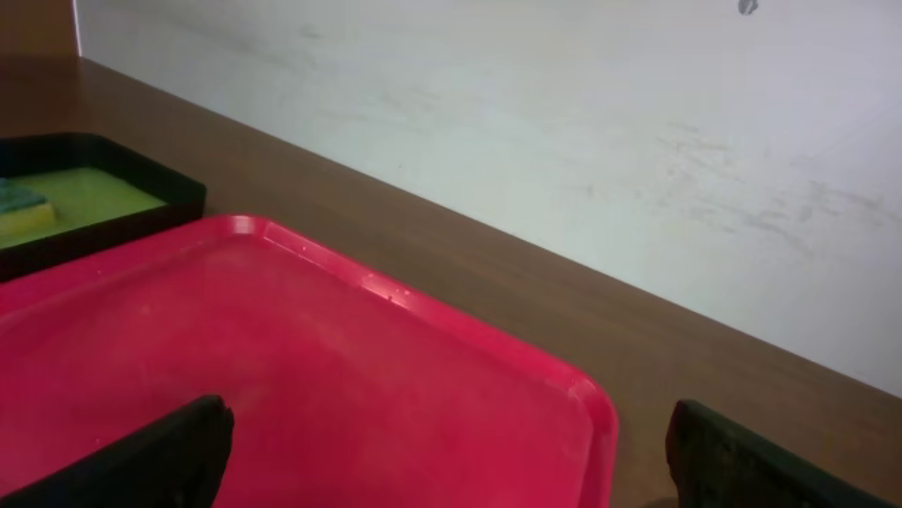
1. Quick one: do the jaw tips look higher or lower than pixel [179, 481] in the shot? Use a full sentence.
The jaw tips are higher in the shot.
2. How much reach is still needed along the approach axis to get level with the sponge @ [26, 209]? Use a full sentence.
For the fingertips to be even with the sponge @ [26, 209], the arm must advance 0.275 metres.
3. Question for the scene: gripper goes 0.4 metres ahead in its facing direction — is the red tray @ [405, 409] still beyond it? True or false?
false
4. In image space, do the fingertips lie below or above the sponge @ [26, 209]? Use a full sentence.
The fingertips appear below the sponge @ [26, 209] in the frame.
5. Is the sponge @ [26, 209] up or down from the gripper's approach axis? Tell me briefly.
Move the gripper down.
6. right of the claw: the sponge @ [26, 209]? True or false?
false
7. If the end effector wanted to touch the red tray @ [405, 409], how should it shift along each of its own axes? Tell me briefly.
Shift 0.030 metres left, 0.162 metres down and 0.173 metres forward.
